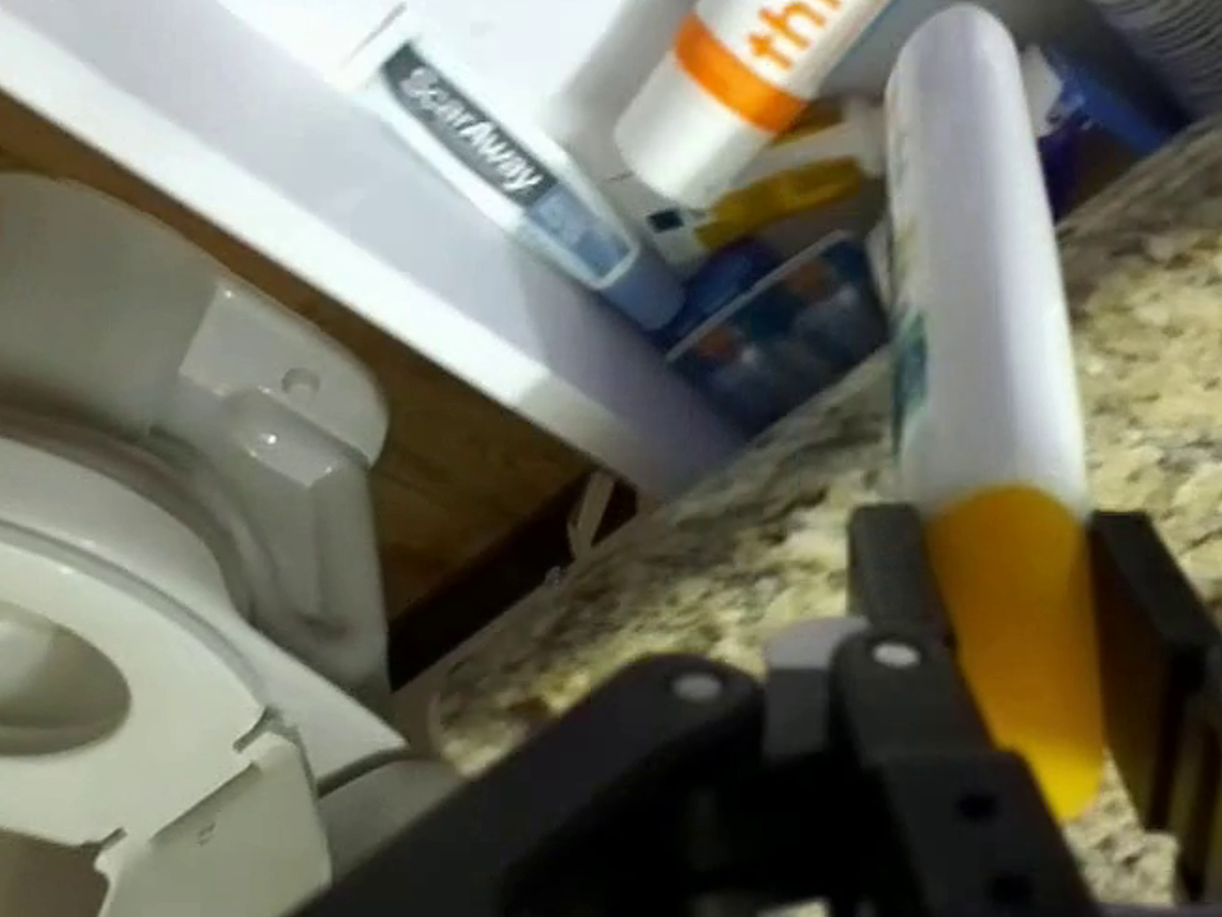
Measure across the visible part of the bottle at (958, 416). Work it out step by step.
Real span ≈ 2.5 cm
Opposite edges: (892, 422), (1077, 407)
Span in the image = √((1077 - 892)² + (422 - 407)²) = 186 px
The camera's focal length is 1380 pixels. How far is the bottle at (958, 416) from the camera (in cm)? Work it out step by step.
Depth = focal length · real span / span in the image = 1380 · 2.5 / 186 = 18.5 cm
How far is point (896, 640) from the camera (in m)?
0.130
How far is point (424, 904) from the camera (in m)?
0.091
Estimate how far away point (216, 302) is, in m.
1.327
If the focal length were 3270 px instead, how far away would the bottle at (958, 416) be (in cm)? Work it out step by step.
Depth = focal length · real span / span in the image = 3270 · 2.5 / 186 = 44.0 cm
